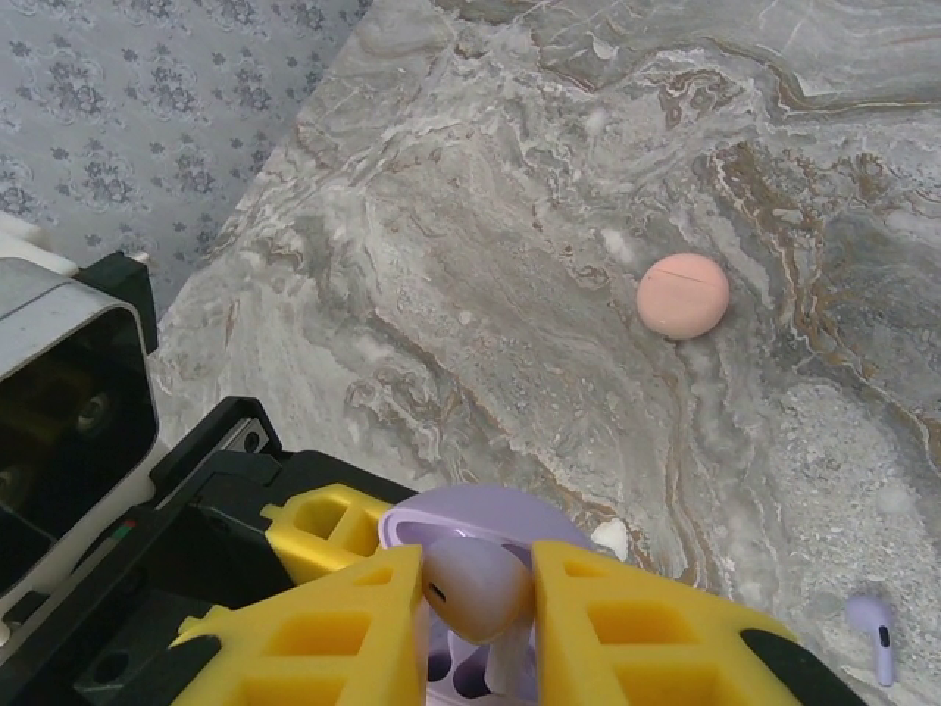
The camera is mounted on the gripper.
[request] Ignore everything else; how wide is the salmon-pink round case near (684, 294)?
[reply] 5 centimetres
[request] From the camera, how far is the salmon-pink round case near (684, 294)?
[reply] 31 centimetres
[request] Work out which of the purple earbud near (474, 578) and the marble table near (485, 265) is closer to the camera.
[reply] The purple earbud
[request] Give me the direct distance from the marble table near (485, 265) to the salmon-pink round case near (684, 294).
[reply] 15 centimetres
